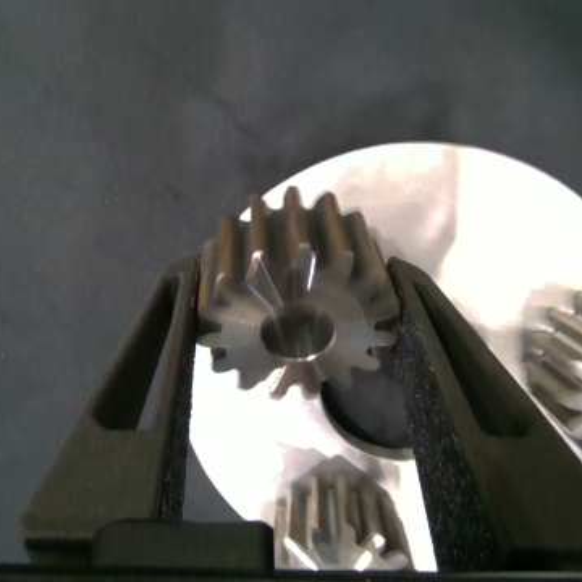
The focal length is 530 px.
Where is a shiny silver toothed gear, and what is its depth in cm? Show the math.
Location: (296, 296)
Endpoints: (199, 292), (393, 292)
Size in the image = 393 − 199 = 194 px
Real size ≈ 4.0 cm
Depth = focal length × real size ÷ size in the image = 530 × 4.0 ÷ 194 = 10.9 cm
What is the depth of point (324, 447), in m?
0.16
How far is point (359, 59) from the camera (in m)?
0.15
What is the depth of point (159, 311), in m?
0.10
